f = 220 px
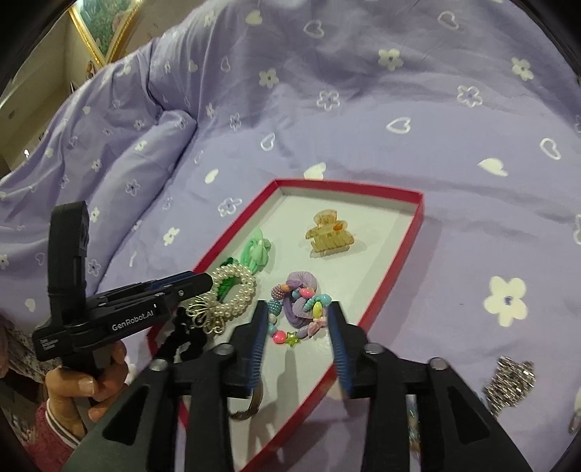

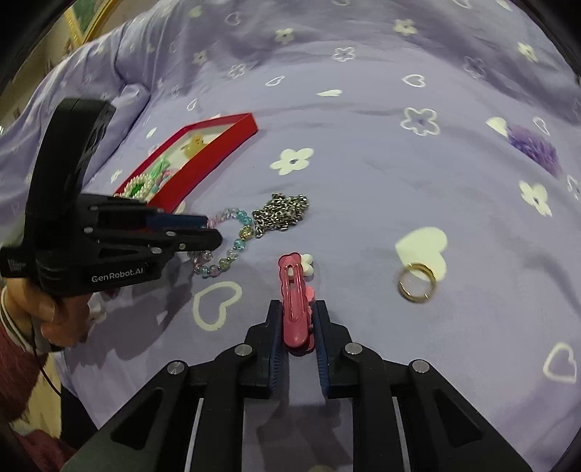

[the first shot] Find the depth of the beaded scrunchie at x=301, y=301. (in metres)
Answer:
Roughly 0.180 meters.
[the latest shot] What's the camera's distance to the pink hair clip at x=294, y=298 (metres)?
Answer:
Roughly 0.124 meters.
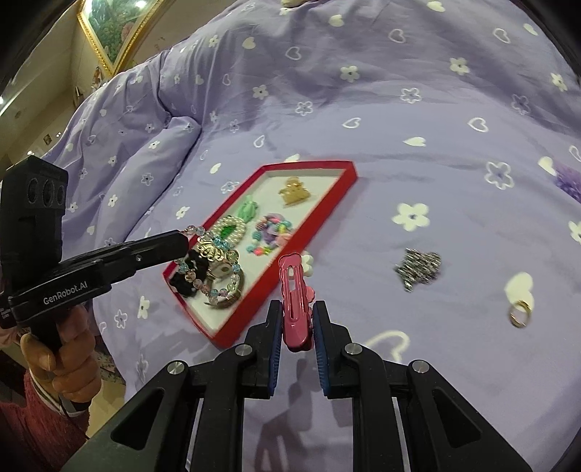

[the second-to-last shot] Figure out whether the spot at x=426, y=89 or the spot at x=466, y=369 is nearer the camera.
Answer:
The spot at x=466, y=369.
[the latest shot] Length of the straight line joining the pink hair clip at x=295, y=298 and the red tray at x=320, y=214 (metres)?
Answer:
Roughly 0.160 meters.
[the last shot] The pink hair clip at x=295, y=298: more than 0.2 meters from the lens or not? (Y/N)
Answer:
N.
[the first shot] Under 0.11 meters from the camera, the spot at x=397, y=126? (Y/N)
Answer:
N.
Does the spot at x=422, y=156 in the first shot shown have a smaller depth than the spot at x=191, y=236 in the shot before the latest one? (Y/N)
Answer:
N.
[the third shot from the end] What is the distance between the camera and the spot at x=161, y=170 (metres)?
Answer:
Roughly 0.540 meters.
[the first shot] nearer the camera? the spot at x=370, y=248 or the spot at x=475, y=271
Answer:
The spot at x=475, y=271.
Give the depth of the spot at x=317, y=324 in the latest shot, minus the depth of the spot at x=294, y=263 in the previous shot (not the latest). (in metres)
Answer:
-0.035 meters.
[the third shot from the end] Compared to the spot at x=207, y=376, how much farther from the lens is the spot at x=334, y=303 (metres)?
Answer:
Roughly 0.053 meters.
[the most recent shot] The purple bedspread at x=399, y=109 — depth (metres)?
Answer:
Roughly 0.333 meters.
